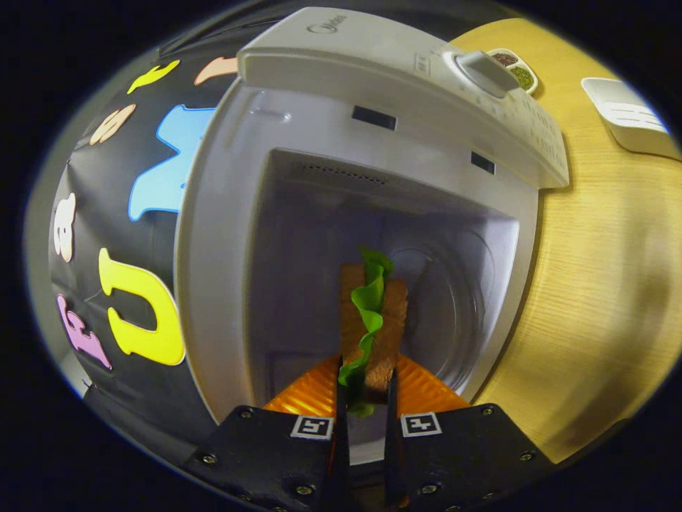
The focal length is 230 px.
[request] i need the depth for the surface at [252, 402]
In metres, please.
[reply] Approx. 0.101 metres.
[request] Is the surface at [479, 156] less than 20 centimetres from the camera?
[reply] Yes.
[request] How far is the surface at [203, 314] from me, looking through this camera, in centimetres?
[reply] Approx. 8.4 centimetres.
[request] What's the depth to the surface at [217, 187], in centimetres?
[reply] Approx. 7.7 centimetres.
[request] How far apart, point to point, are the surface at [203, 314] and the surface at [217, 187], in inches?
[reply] Approx. 2.4 inches.
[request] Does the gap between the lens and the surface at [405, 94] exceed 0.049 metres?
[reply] Yes.
